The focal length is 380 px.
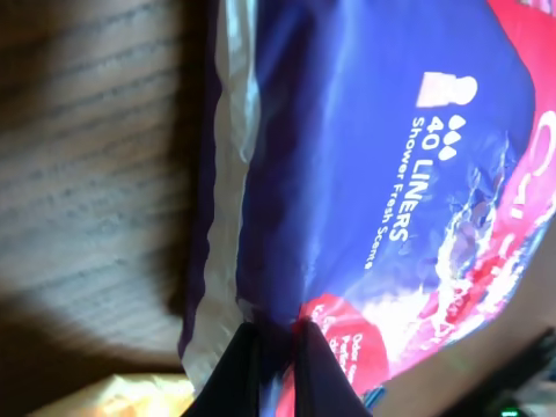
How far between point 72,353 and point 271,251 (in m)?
0.091

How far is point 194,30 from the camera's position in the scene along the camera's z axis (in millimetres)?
96

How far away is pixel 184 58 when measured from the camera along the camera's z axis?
0.323 feet

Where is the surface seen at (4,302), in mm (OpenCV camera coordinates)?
(-77, 27, 104)

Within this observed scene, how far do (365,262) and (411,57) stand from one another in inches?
1.81

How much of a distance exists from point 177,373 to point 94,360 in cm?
3.7

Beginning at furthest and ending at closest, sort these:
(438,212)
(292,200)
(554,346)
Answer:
(554,346)
(438,212)
(292,200)

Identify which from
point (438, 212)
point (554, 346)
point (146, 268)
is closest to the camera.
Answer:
point (438, 212)

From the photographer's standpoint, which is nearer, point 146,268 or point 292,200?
point 292,200

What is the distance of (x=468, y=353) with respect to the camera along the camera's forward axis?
0.350 meters

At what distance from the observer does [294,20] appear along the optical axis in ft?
0.195

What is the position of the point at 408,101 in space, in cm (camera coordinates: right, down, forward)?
(2.5, -2.1, 7.3)

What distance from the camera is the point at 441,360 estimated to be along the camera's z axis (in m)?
0.319

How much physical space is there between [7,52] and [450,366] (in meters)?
0.379

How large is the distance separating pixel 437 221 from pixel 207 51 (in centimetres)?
7.4

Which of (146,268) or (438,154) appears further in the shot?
(146,268)

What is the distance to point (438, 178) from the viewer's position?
0.088 meters

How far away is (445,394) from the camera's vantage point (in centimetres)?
37.2

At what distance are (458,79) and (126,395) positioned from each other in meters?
0.136

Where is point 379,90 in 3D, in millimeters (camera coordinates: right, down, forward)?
(18, -21, 68)

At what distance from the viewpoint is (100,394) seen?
119 mm

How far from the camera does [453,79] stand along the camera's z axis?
0.251ft

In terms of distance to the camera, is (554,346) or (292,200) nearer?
(292,200)
